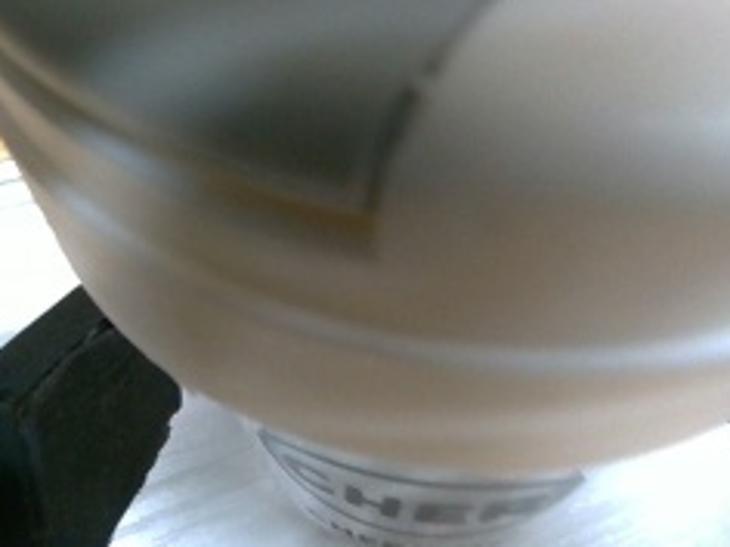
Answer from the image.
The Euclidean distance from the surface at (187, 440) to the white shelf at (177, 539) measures 1.9 centimetres.
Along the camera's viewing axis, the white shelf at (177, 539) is 12.7 centimetres out.
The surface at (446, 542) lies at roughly 12.1 centimetres from the camera.
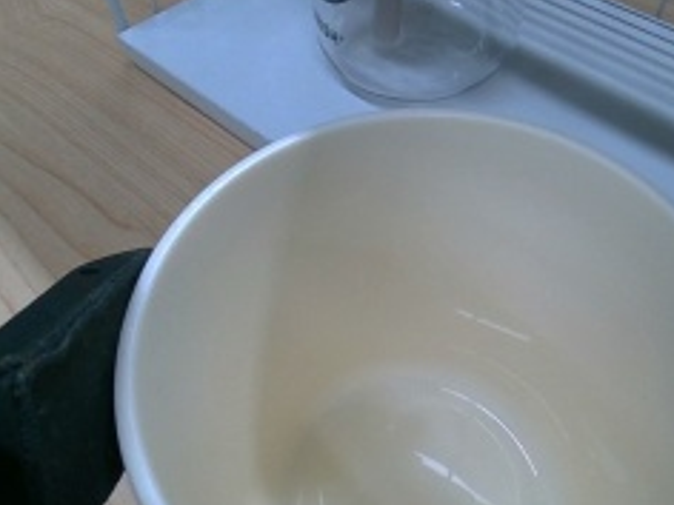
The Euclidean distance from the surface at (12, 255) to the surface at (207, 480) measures 15.1 centimetres.
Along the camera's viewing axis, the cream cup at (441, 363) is 13.0 centimetres out.
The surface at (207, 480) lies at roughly 8.9 centimetres from the camera.
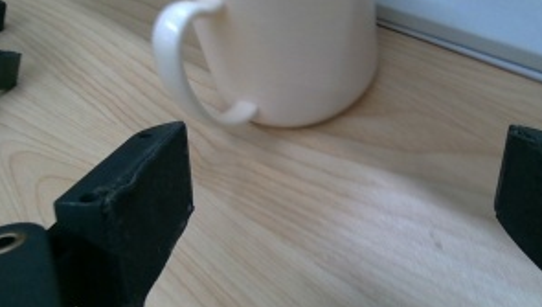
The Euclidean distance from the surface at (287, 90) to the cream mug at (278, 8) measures 4.0 centimetres.
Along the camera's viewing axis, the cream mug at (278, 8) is 13.8 centimetres out.
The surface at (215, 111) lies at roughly 21.4 centimetres from the camera.
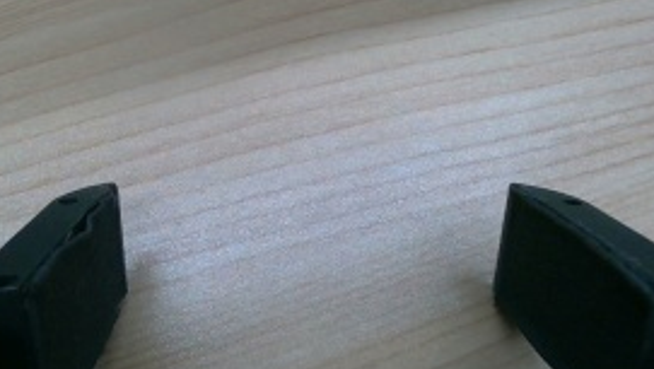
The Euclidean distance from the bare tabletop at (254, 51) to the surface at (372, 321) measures 7.3 centimetres.
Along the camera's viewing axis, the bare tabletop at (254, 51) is 13.4 centimetres out.
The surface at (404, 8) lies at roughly 14.7 centimetres from the camera.
